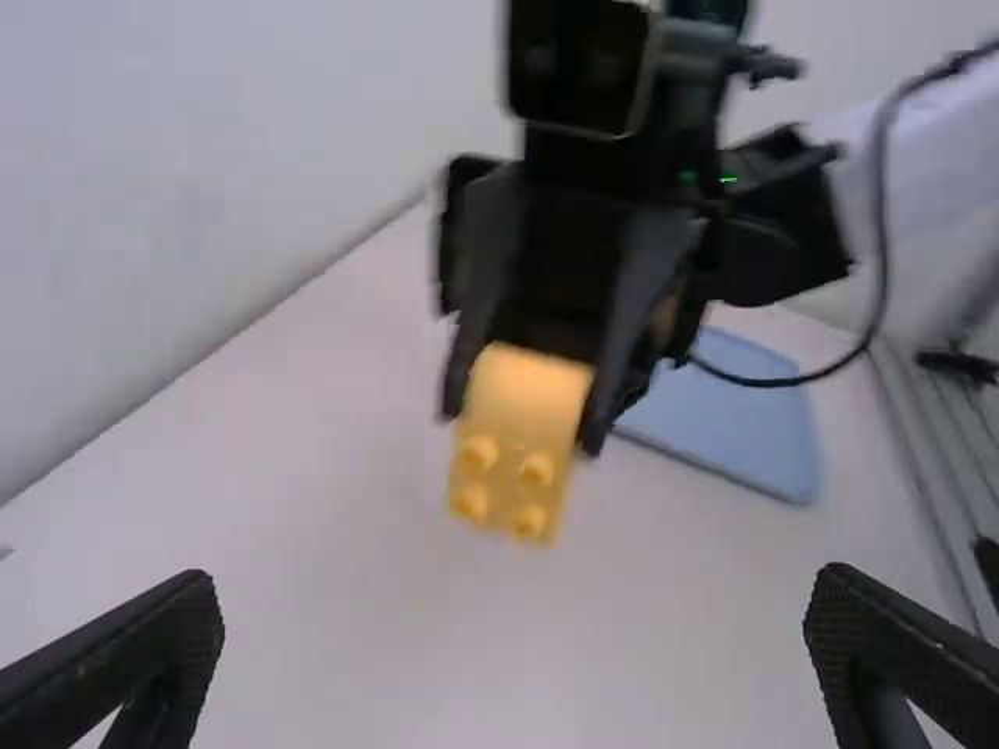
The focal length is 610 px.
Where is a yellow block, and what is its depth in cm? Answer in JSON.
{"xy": [523, 445], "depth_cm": 15.5}
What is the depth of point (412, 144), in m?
0.785
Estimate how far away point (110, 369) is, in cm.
44.4
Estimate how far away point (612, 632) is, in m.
0.416
